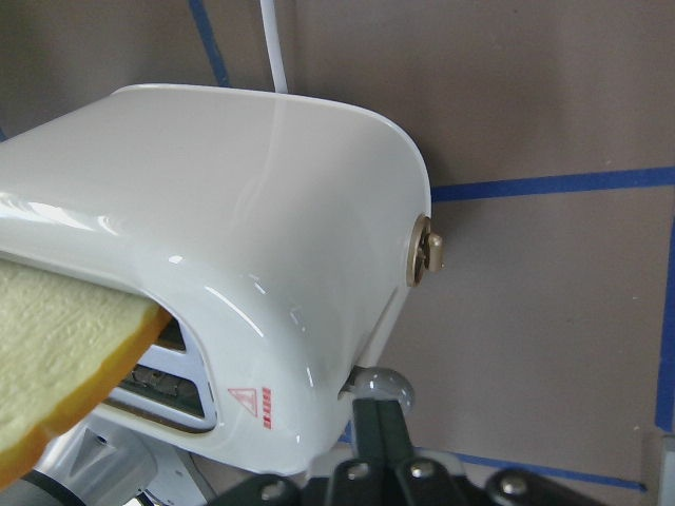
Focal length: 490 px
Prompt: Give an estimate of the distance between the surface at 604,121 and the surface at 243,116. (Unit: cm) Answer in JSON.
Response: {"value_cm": 18.0}

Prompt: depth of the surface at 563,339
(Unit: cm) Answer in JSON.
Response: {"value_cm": 31.4}

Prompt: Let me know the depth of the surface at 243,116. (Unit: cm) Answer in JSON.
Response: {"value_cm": 25.0}

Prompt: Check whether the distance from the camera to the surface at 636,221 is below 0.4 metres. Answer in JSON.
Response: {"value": true}

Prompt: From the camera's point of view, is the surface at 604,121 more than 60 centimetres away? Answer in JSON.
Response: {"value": false}

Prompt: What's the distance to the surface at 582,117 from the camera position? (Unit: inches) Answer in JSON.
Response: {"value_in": 9.5}

